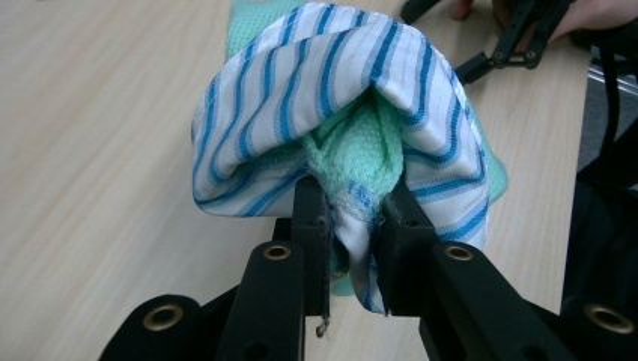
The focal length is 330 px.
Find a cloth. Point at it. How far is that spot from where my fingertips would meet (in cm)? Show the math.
Where the fingertips would meet: at (346, 202), depth ≈ 11.4 cm
Cloth: at (336, 103), depth ≈ 8.2 cm
Forward = object depth - fingertip depth = 8.2 - 11.4 = -3.2 cm
Right of the fingertips ≈ -0.5 cm
Down from the fingertips ≈ -2.7 cm
Total distance = √(forward² + right² + down²) = √((-3.2)² + (-0.5)² + (-2.7)²) = 4.2 cm
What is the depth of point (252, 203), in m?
0.110
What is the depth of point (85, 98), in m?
0.267
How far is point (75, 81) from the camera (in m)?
0.272
